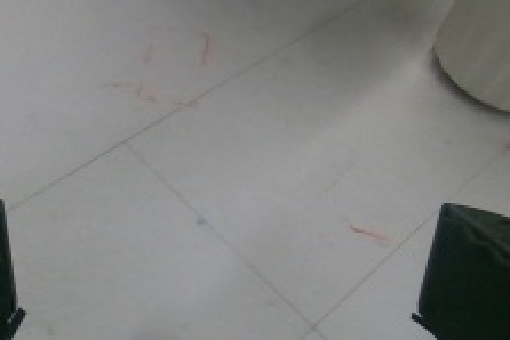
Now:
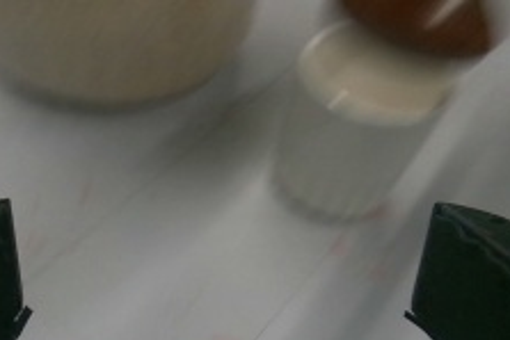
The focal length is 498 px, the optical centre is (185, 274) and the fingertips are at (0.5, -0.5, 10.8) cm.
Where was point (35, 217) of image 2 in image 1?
[145, 71]
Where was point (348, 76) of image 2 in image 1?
out of view
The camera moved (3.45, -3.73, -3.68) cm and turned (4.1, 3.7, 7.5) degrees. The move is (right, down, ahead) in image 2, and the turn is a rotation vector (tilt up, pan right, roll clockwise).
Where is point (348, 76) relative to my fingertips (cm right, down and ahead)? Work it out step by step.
Match in image 1: out of view, so can't triangulate
Estimated depth ≈ 21.2 cm
Right of the camera = (x − centre x) × depth ÷ focal length = (348 − 185) × 21.2 ÷ 498 = 6.9 cm
Down from the camera = (y − centre y) × depth ÷ focal length = (76 − 274) × 21.2 ÷ 498 = -8.4 cm
From the fingertips = (right, down, depth) − fingertips = (6.9, -8.4, 21.2) − (0.5, -0.5, 10.8) = (6.4, -7.9, 10.4) cm
Between the fingers? no
